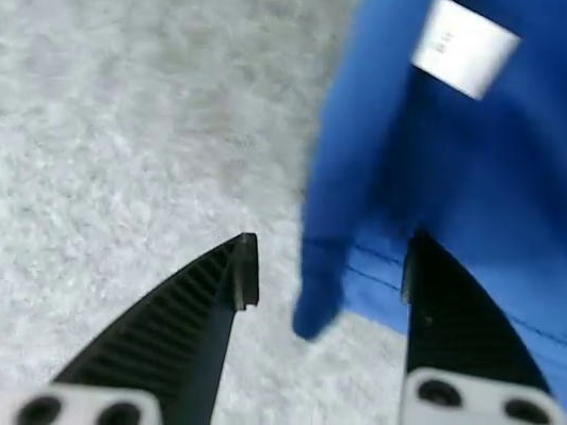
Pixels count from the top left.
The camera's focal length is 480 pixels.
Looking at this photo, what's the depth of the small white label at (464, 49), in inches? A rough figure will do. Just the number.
4

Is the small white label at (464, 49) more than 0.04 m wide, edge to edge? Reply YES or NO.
NO

